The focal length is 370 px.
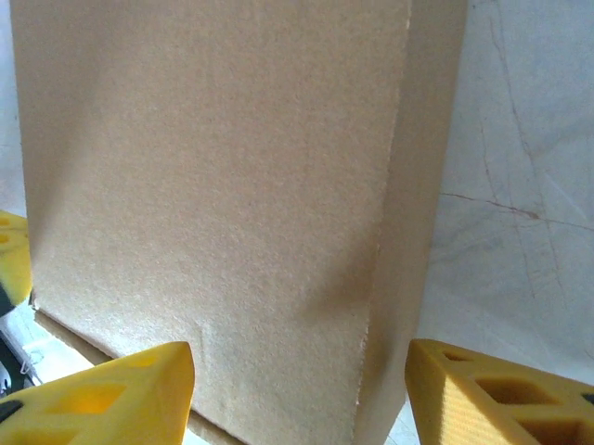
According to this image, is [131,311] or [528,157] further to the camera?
[131,311]

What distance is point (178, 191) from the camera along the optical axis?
9.9 centimetres

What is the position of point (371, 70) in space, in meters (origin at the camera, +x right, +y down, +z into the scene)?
(0.015, -0.028, 0.067)

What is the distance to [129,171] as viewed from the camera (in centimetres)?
11.0

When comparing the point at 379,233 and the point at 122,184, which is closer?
the point at 379,233

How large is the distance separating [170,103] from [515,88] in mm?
92

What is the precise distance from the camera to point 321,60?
71 millimetres

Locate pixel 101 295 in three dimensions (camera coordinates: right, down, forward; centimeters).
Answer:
(-6.9, 2.6, 13.1)

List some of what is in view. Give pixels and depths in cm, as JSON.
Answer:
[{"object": "box", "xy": [213, 185], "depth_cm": 9.2}]

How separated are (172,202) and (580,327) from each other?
0.380 feet

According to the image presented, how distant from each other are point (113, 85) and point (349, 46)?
76 mm

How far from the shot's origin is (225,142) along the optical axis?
3.43 inches

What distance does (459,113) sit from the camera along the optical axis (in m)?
0.104

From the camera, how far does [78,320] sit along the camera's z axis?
0.472 feet

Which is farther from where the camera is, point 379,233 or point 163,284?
point 163,284

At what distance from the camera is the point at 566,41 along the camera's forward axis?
8.9 cm

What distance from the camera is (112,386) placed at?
0.231 feet

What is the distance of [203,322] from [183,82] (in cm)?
6.4
